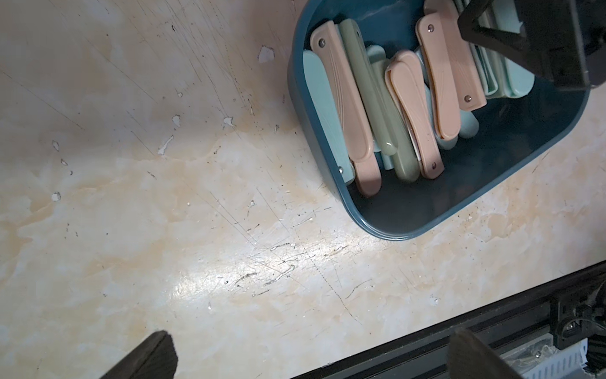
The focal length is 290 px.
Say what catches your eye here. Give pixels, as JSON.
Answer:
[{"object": "box", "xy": [384, 223]}]

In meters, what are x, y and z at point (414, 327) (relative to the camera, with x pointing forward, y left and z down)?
(0.298, -0.114, 0.132)

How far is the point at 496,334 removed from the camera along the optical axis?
13.23 inches

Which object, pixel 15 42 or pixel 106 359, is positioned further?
pixel 106 359

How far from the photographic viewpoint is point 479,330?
1.074 ft

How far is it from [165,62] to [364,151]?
0.153m

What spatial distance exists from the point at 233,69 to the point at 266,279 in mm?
156

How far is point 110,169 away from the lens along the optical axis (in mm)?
198

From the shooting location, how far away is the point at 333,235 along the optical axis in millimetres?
257

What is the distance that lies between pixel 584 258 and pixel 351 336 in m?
0.336

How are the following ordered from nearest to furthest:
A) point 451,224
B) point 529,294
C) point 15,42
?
point 15,42
point 451,224
point 529,294

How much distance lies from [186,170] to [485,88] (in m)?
0.257

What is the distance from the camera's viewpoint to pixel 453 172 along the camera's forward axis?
0.245 m

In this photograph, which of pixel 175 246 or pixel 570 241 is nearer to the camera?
pixel 175 246

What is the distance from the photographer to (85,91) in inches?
7.40

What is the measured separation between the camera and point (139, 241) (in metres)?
0.210

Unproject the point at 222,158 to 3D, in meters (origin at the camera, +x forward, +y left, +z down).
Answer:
(0.219, 0.060, -0.022)

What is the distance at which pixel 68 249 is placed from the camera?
197 mm
